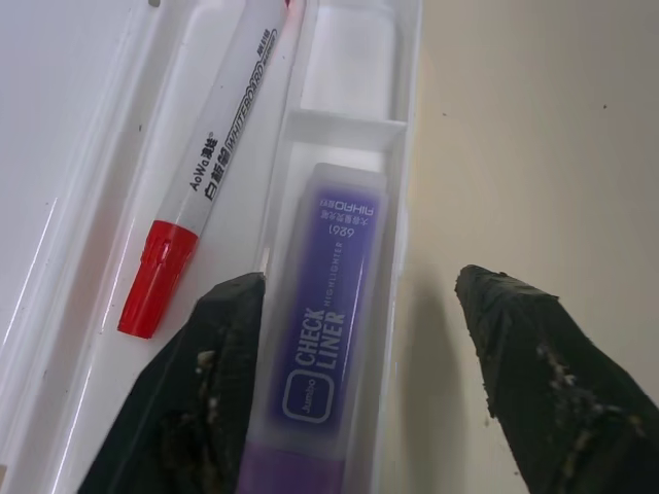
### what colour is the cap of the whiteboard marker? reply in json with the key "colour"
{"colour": "red"}

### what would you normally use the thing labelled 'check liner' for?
it's for highlighting important bits of text on a page.

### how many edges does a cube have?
twelve edges

### How far does the camera sit from the surface at column 352, row 41?
170 mm

### Out of the surface at column 424, row 304 and the surface at column 325, row 101, which is closer in?
the surface at column 424, row 304

### In this picture, how far from the camera is the purple marker at column 333, row 308?
112 mm

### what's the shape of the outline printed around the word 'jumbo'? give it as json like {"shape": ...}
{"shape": "rounded square"}

